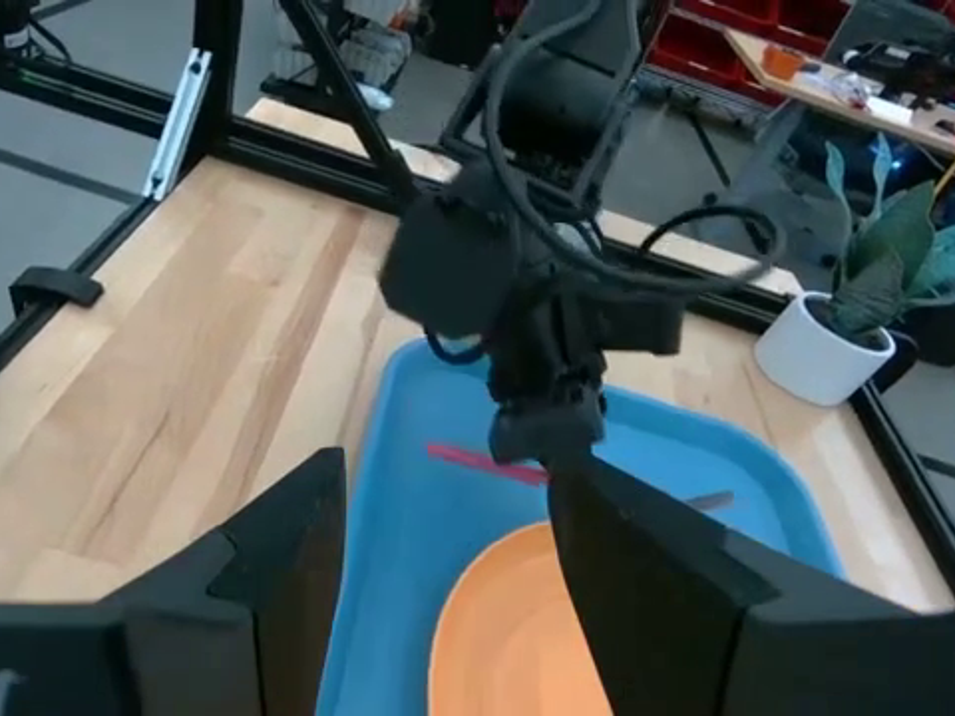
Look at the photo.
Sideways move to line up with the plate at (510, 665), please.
Best guess: 0.058 m to the right.
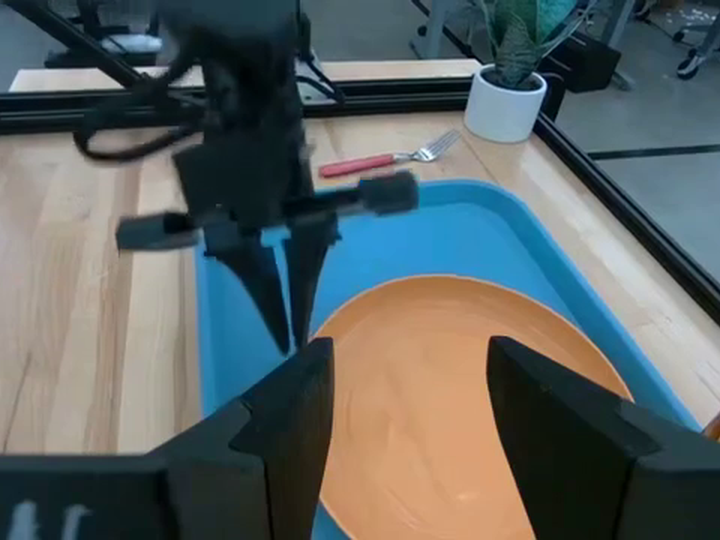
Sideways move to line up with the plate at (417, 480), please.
Best guess: 0.026 m to the right.
